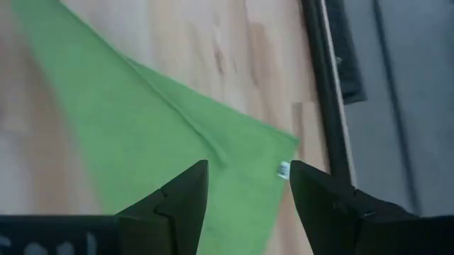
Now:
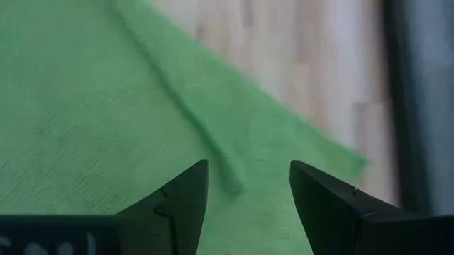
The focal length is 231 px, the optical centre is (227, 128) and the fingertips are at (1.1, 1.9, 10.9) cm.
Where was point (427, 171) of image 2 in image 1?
[345, 144]
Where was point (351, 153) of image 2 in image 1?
[293, 137]
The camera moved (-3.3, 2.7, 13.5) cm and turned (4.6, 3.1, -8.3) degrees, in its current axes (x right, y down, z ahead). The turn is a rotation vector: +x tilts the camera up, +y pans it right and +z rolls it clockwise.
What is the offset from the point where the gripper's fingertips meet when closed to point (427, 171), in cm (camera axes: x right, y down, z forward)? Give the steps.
Match in image 1: (345, 144)
Lens distortion: small
With the camera's turn undone = (345, 144) rotated by (-4.6, -3.1, 8.3) degrees = (326, 178)
Disparity in x = 326 - 427 = -101 px
Pixels from centre = 326 - 227 = 99 px
Depth = (focal length * move right - pixels from centre * move ahead) / disparity = (231 * (-3.3) - 99 * 13.5) / (-101) = (-762.3 - 1336.5) / (-101) = -2098.8 / (-101) = 20.8 cm
Right of the camera ~ 18.3 cm
Down from the camera ~ 3.8 cm
Offset = (right, down, depth) - fingertips = (18.3, 3.8, 20.8) - (1.1, 1.9, 10.9) = (17.2, 1.9, 9.9) cm
Between the fingers? no
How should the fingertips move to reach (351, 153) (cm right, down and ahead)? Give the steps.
Match in image 1: (293, 137)
Lens distortion: small
With the camera's turn undone = (293, 137) rotated by (-4.6, -3.1, 8.3) degrees = (277, 164)
Disparity in x = 277 - 351 = -74 px
Pixels from centre = 277 - 227 = 50 px
Depth = (focal length * move right - pixels from centre * move ahead) / disparity = (231 * (-3.3) - 50 * 13.5) / (-74) = (-762.3 - 675) / (-74) = -1437.3 / (-74) = 19.4 cm
Right of the camera = (x - centre x) * depth / focal length = (351 - 227) * 19.4 / 231 = 10.4 cm
Down from the camera = (y - centre y) * depth / focal length = (153 - 128) * 19.4 / 231 = 2.1 cm
Offset = (right, down, depth) - fingertips = (10.4, 2.1, 19.4) - (1.1, 1.9, 10.9) = (9.3, 0.2, 8.5) cm
Between the fingers? no
